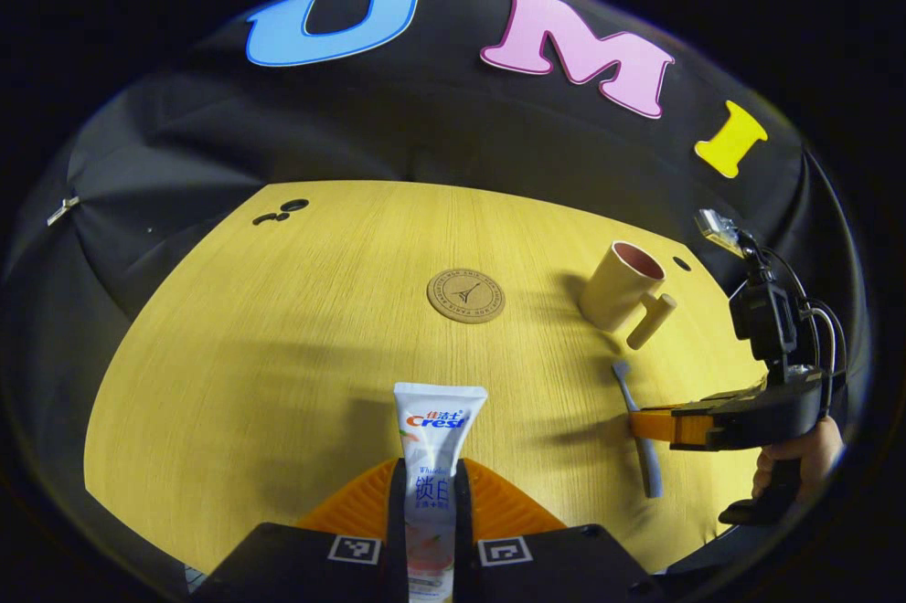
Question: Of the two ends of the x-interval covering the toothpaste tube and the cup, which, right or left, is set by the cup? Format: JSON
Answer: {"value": "right"}

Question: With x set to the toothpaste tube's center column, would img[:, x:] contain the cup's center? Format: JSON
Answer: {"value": "yes"}

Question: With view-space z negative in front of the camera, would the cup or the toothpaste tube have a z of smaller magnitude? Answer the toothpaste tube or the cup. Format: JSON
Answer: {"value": "the toothpaste tube"}

